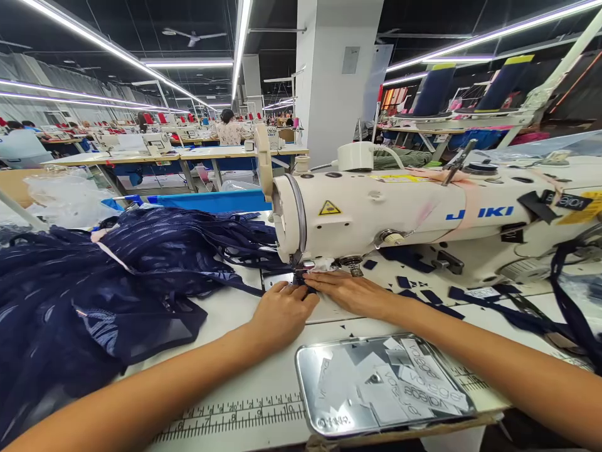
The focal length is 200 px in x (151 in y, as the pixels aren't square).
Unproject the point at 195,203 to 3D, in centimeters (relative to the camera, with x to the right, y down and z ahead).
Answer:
(-42.6, -12.2, 74.4)

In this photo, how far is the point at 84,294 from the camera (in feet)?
0.67

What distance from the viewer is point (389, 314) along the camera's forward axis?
0.27 metres

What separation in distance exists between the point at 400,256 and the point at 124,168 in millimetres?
2332

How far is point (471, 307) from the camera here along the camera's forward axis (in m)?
0.34

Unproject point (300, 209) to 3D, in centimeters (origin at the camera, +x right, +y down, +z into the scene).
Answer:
(-0.2, -2.0, 18.2)

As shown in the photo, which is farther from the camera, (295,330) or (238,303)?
(238,303)

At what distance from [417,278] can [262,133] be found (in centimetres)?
39.6

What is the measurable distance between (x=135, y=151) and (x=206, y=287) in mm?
2296

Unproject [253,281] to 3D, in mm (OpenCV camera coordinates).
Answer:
(-88, 133, 351)

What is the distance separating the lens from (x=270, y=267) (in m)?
0.38

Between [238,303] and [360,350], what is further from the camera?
[238,303]

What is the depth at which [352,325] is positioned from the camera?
0.965 ft

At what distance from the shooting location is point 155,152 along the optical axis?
1.57 metres

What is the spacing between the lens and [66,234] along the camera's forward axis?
0.949 ft

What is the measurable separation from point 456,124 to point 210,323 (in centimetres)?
72.6

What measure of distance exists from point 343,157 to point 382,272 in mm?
283

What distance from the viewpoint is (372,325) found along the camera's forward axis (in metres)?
0.30

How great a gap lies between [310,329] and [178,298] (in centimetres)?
21.8

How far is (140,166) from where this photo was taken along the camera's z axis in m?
1.69
